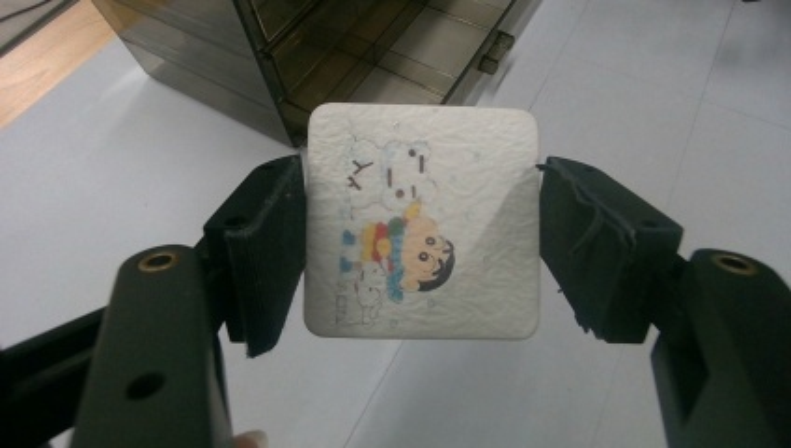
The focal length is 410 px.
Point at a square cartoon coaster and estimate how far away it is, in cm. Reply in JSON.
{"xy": [420, 271], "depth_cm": 10.5}
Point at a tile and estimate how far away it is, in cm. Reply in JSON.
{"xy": [646, 38], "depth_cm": 28.4}
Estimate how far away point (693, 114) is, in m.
0.251
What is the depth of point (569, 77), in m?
0.269
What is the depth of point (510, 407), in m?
0.180
